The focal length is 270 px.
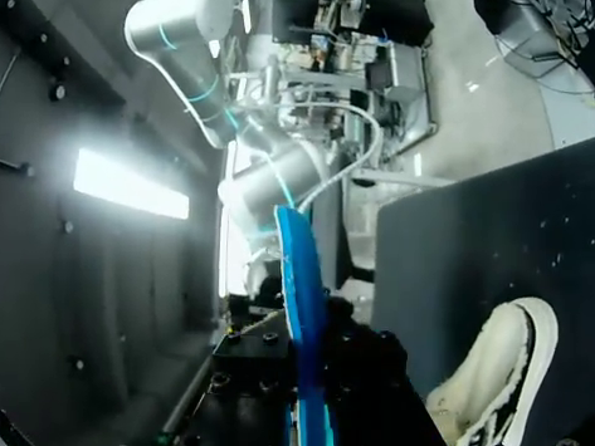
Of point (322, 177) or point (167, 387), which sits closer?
point (322, 177)

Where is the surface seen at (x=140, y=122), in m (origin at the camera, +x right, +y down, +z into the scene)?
(-2.126, -1.327, 2.935)

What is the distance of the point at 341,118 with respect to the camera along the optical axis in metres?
3.536

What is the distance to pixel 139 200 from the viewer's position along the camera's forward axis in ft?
7.341

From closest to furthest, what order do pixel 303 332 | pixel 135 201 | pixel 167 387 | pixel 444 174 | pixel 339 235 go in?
1. pixel 303 332
2. pixel 339 235
3. pixel 444 174
4. pixel 135 201
5. pixel 167 387

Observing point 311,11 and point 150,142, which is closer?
point 311,11

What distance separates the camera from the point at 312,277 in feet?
0.316

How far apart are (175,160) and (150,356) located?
3552 millimetres

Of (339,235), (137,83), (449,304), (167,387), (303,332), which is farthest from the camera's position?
(167,387)

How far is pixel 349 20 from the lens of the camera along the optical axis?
1.745m

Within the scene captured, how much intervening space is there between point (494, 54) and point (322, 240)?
5.212 ft

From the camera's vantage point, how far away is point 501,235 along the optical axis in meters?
0.250

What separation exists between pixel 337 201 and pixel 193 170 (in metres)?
4.561

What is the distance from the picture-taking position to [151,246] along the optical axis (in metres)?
3.983

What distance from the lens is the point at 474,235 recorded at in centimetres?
30.4

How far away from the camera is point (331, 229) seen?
4.804 ft

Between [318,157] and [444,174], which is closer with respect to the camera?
[318,157]

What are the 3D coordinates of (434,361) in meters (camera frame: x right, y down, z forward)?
(0.226, 0.234, 0.359)

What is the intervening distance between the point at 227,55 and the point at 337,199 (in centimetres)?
522.5

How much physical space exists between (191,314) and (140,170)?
151.42 inches

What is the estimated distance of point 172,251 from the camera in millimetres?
4817

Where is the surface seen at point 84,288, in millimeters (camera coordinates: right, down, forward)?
(-2325, 725, 2148)

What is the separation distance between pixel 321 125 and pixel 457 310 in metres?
3.975
